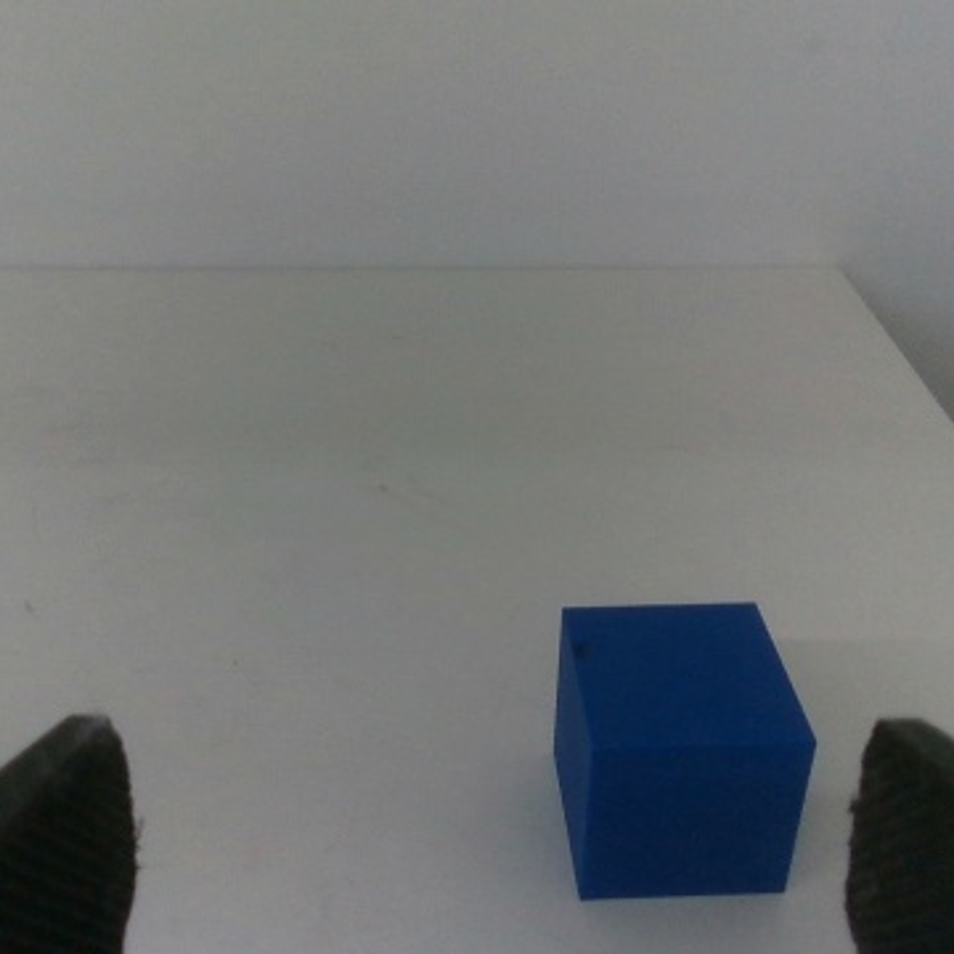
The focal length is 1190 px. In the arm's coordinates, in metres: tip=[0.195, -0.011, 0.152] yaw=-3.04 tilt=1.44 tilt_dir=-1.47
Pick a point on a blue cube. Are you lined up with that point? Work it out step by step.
Blue cube: at (682, 759)
Spot straight below the gripper: below the picture
Error right in the picture ~ 0.046 m
Error up in the picture ~ 0.111 m
Picture right, in the arm's axes = (cos(yaw), sin(yaw)) = (cos(-3.04), sin(-3.04)) = (-0.995, -0.101)
Picture up, in the arm's axes = (-sin(yaw), cos(yaw)) = (0.101, -0.995)
Move = error right * picture right + error up * picture up = 0.046 * (-0.995, -0.101) + 0.111 * (0.101, -0.995) = (-0.035, -0.115) m
Goal = tip + move = (0.195, -0.011) + (-0.035, -0.115) = (0.160, -0.126) m
Distance to move = sqrt((-0.035)**2 + (-0.115)**2) = 0.120 m
Lined up (within 0.02 m)? 0.120 >= 0.02, so no
